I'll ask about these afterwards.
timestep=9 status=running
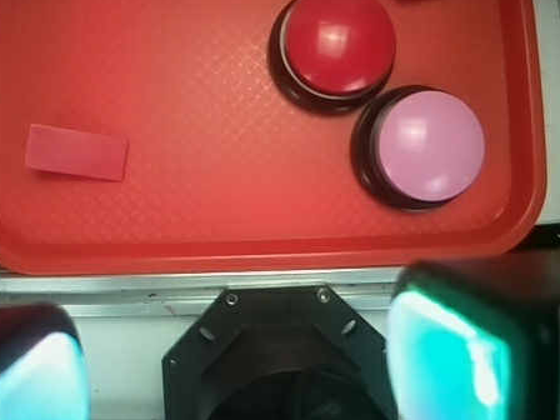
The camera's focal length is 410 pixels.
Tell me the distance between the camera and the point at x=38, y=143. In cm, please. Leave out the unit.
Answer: 25.7
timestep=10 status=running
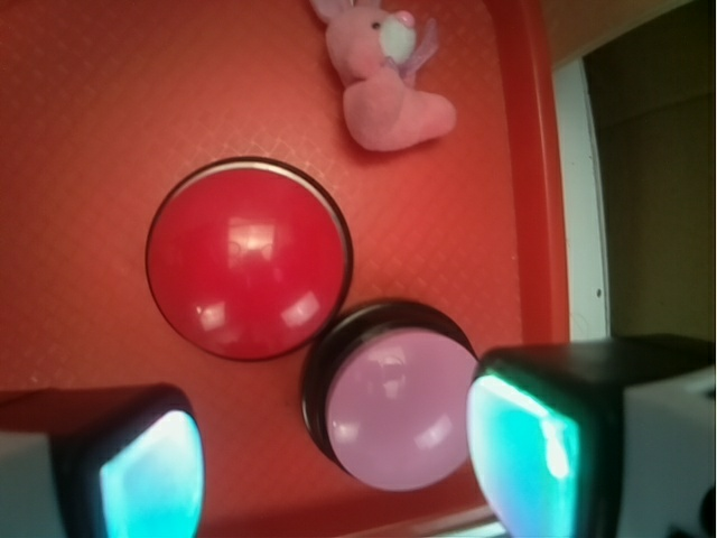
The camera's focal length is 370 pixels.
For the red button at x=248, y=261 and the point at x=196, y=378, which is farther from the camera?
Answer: point at x=196, y=378
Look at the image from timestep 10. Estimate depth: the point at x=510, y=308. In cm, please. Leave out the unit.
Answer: 19.3
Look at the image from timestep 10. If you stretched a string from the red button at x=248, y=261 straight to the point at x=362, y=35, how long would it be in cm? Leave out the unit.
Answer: 9.7
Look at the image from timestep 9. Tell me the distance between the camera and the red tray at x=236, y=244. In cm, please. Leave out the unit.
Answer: 28.8
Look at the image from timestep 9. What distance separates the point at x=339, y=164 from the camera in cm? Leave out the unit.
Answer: 29.6
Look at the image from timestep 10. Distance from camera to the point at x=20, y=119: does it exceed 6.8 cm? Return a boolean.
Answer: true
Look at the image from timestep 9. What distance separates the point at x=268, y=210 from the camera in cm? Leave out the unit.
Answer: 29.2
